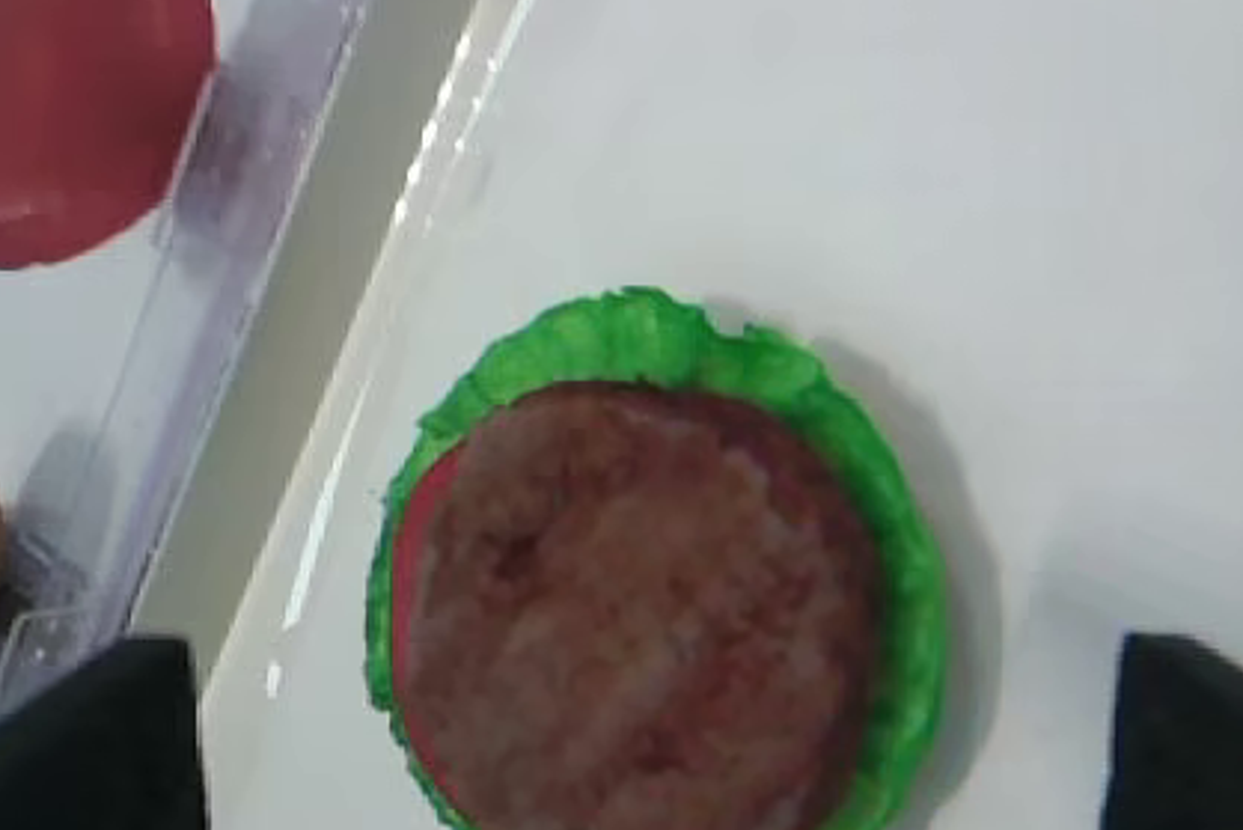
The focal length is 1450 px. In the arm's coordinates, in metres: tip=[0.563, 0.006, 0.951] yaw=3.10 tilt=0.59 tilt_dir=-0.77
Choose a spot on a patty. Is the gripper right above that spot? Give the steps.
Patty: at (640, 641)
Spot straight below the gripper: (1023, 574)
Gap right in the picture: about -0.055 m
Gap up in the picture: about -0.010 m
Picture right, in the arm's axes = (cos(yaw), sin(yaw)) = (cos(3.10), sin(3.10)) = (-0.999, 0.042)
Picture up, in the arm's axes = (-sin(yaw), cos(yaw)) = (-0.042, -0.999)
Move = gap right * picture right + gap up * picture up = -0.055 * (-0.999, 0.042) + (-0.010) * (-0.042, -0.999) = (0.055, 0.008) m
Goal = tip + move = (0.563, 0.006) + (0.055, 0.008) = (0.618, 0.014) m
Distance to move = sqrt(0.055^2 + 0.008^2) = 0.056 m
Lined up (within 0.02 m)? 0.056 >= 0.02, so no
